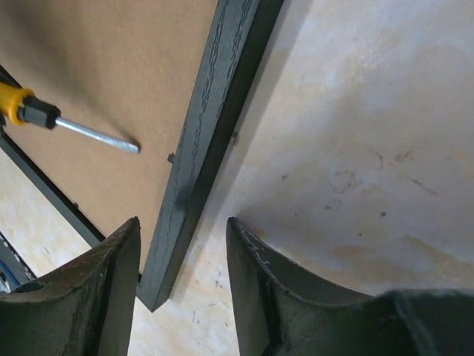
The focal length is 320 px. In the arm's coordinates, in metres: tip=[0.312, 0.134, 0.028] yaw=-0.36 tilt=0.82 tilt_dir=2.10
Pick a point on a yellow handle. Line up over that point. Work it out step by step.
Yellow handle: pixel (6, 96)
Spot straight below the gripper: (193, 218)
Gap right in the image ≈ -0.087 m
Gap up in the image ≈ 0.054 m
Image right, in the arm's axes = (cos(yaw), sin(yaw)) = (cos(-0.36), sin(-0.36)) = (0.936, -0.352)
Image up, in the arm's axes = (-sin(yaw), cos(yaw)) = (0.352, 0.936)
Move = gap right × image right + gap up × image up = -0.087 × (0.936, -0.352) + 0.054 × (0.352, 0.936) = (-0.062, 0.081) m
Goal = tip + move = (0.312, 0.134) + (-0.062, 0.081) = (0.250, 0.215) m
Distance to move = √((-0.062)² + 0.081²) = 0.102 m
Lined up before moving (within 0.02 m)? 0.102 ≥ 0.02, so no
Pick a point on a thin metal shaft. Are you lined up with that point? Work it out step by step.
Thin metal shaft: pixel (126, 146)
Spot straight below the gripper: (193, 218)
Gap right in the image ≈ -0.041 m
Gap up in the image ≈ 0.029 m
Image right, in the arm's axes = (cos(yaw), sin(yaw)) = (cos(-0.36), sin(-0.36)) = (0.936, -0.352)
Image up, in the arm's axes = (-sin(yaw), cos(yaw)) = (0.352, 0.936)
Move = gap right × image right + gap up × image up = -0.041 × (0.936, -0.352) + 0.029 × (0.352, 0.936) = (-0.028, 0.042) m
Goal = tip + move = (0.312, 0.134) + (-0.028, 0.042) = (0.284, 0.176) m
Distance to move = √((-0.028)² + 0.042²) = 0.050 m
Lined up (within 0.02 m)? 0.050 ≥ 0.02, so no
